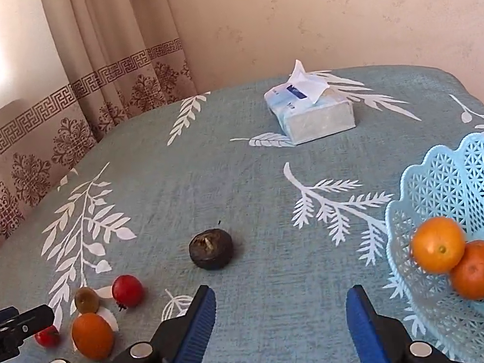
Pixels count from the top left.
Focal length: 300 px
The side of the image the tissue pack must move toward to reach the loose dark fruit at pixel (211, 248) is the left.
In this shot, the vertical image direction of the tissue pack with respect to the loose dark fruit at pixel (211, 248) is up.
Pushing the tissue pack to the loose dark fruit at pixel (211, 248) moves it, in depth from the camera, closer
